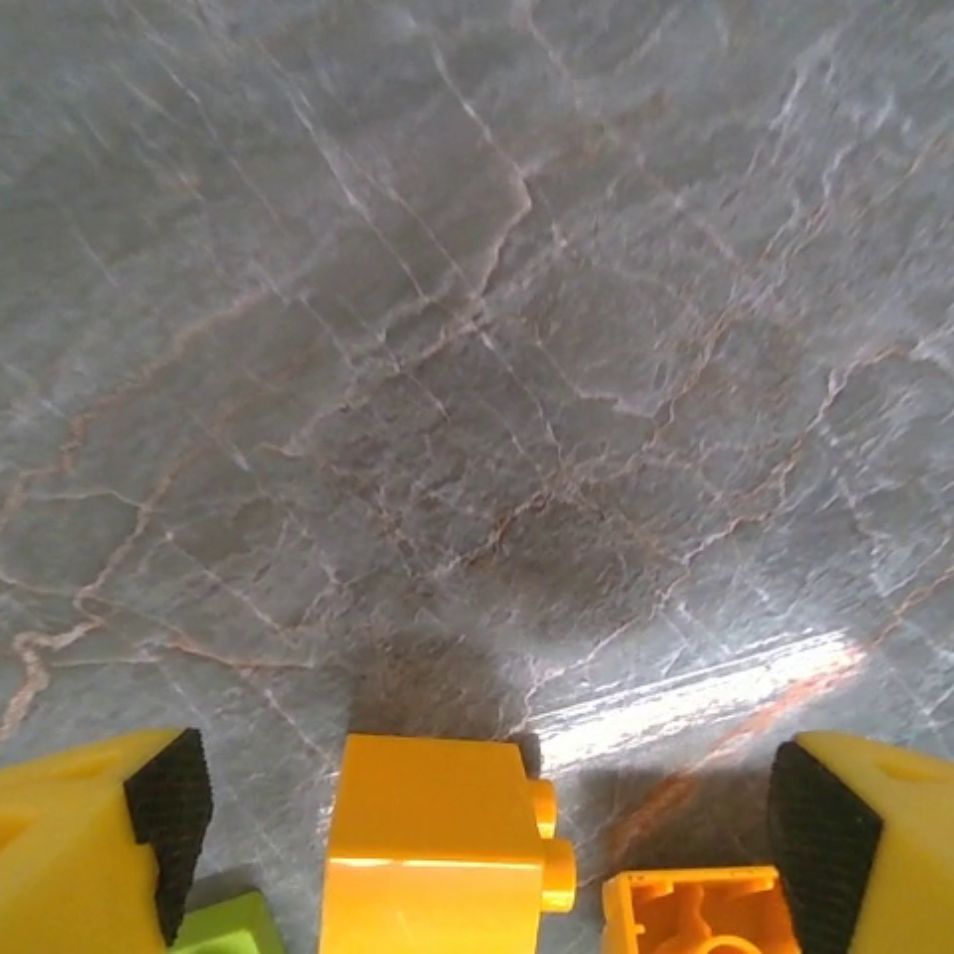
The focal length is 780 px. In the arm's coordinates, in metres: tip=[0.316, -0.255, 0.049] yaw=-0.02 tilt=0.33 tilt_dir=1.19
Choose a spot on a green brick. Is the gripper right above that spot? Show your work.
Green brick: pixel (235, 925)
Where the gripper would land: (465, 658)
Offset right in the picture: about -0.039 m
Offset up in the picture: about -0.042 m
Picture right, in the arm's axes = (cos(yaw), sin(yaw)) = (cos(-0.02), sin(-0.02)) = (1.000, -0.020)
Picture up, in the arm's axes = (-sin(yaw), cos(yaw)) = (0.020, 1.000)
Move = offset right * picture right + offset up * picture up = -0.039 * (1.000, -0.020) + (-0.042) * (0.020, 1.000) = (-0.040, -0.041) m
New position = tip + move = (0.316, -0.255) + (-0.040, -0.041) = (0.276, -0.296) m
Distance to move = sqrt((-0.040)^2 + (-0.041)^2) = 0.057 m
Lined up (within 0.02 m)? 0.057 >= 0.02, so no
